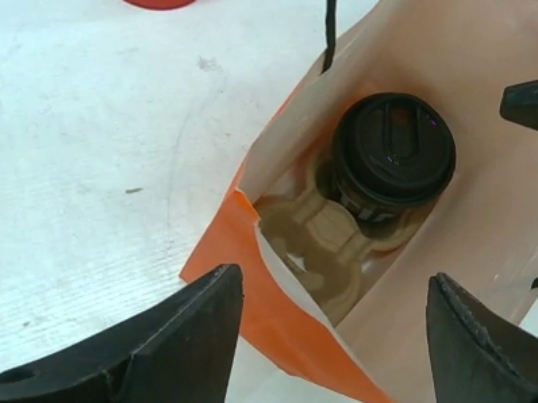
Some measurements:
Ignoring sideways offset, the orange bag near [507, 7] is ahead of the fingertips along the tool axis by 192 millimetres.
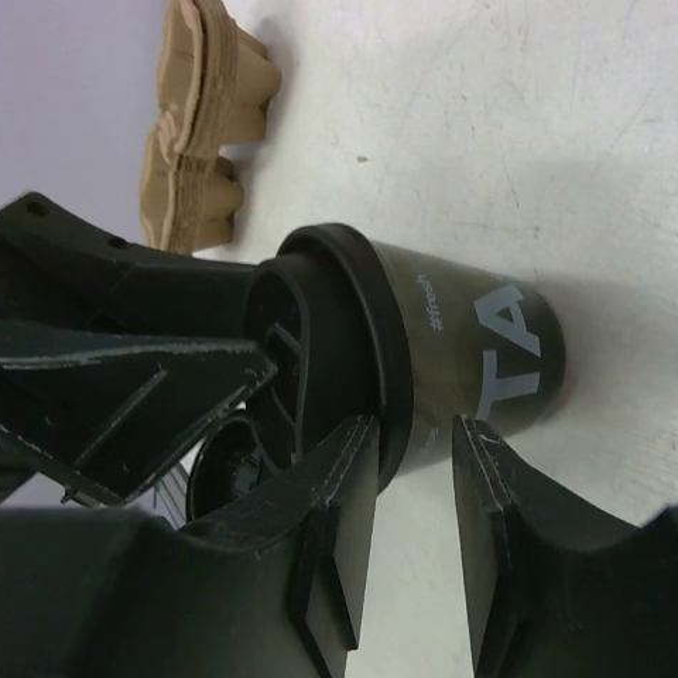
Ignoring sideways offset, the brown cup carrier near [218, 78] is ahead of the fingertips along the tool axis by 292 millimetres.
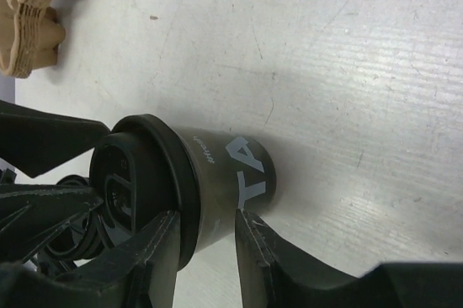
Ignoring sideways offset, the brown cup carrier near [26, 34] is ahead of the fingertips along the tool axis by 281 millimetres.
